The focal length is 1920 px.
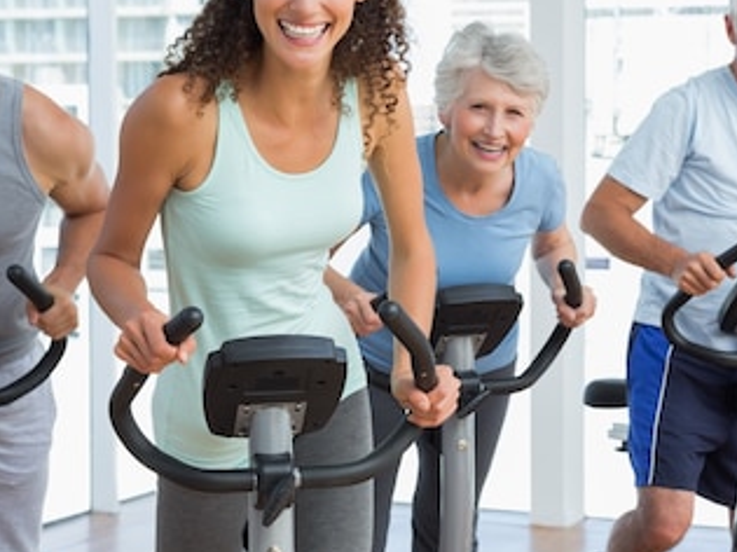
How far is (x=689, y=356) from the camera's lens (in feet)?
13.5

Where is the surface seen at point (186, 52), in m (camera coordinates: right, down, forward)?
(-0.27, -0.33, 2.86)

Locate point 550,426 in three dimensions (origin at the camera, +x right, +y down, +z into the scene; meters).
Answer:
(0.63, 0.52, 6.66)

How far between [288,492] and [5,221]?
1328mm

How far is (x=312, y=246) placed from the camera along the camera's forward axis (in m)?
2.87

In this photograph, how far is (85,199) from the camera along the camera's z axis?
12.2 ft

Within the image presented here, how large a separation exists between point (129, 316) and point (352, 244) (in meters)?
4.51

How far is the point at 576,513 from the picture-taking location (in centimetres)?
671

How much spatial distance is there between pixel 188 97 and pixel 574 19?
404 cm

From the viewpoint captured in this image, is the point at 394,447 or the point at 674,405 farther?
the point at 674,405

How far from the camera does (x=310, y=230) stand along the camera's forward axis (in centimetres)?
284

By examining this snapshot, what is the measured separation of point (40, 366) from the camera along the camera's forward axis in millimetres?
3485

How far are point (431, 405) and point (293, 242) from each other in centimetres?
35

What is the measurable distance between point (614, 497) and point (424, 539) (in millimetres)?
2854

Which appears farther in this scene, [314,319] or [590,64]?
[590,64]

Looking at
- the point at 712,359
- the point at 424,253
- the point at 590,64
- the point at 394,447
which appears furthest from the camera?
the point at 590,64

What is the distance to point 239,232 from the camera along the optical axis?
2.79 m

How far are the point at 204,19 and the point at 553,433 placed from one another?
4.01m

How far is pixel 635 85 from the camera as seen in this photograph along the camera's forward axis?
668 centimetres

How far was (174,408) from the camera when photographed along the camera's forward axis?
9.49 feet

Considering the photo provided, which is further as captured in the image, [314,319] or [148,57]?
[148,57]

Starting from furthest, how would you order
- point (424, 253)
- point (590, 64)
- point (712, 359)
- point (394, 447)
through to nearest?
point (590, 64) → point (712, 359) → point (424, 253) → point (394, 447)

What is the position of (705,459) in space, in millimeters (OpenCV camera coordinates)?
(744, 406, 4234)
